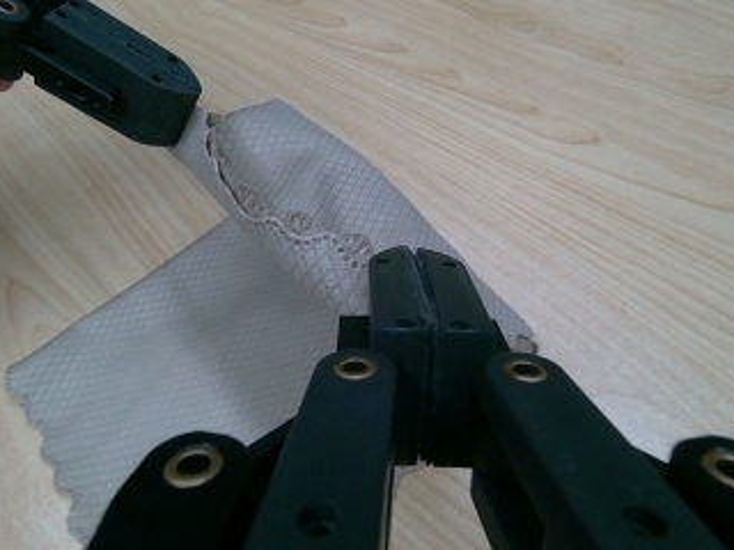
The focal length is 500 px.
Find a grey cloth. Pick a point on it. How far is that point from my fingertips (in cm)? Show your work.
Where the fingertips would meet: pixel (410, 303), depth ≈ 11.2 cm
Grey cloth: pixel (191, 358), depth ≈ 17.9 cm
Forward = object depth − fingertip depth = 17.9 − 11.2 = 6.7 cm
Right of the fingertips ≈ -7.3 cm
Down from the fingertips ≈ 2.4 cm
Total distance = √(forward² + right² + down²) = √(6.7² + (-7.3)² + 2.4²) = 10.2 cm
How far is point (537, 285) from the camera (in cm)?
18.3
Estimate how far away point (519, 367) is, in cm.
7.5
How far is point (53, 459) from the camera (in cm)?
16.5
